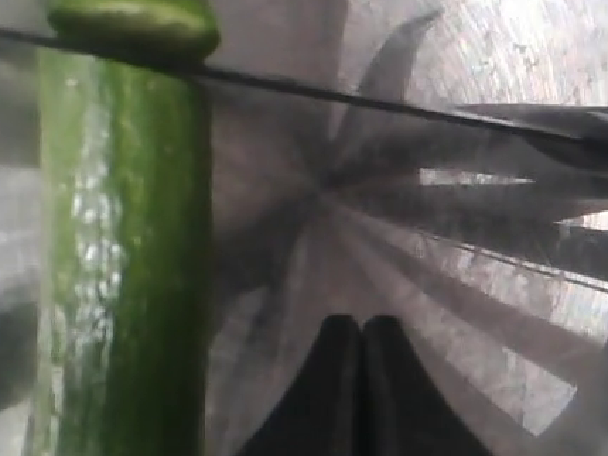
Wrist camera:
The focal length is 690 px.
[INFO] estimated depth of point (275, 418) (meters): 0.086
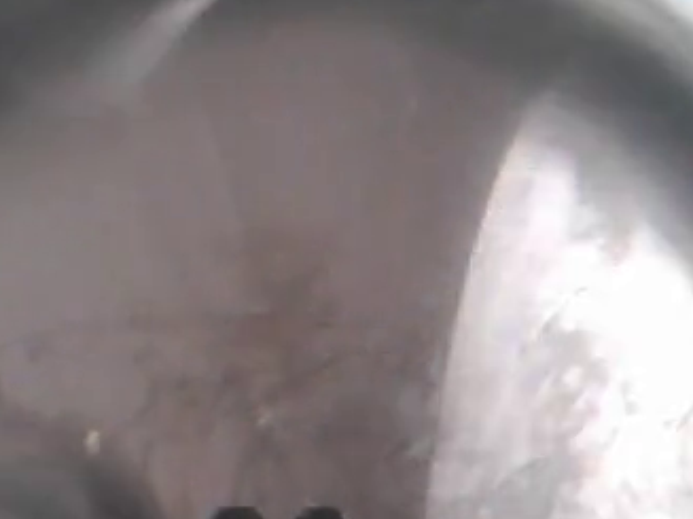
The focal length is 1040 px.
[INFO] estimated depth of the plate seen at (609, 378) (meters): 0.191
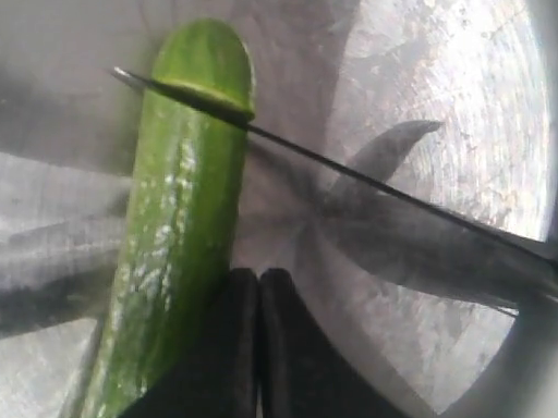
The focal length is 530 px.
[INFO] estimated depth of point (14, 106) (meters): 0.104
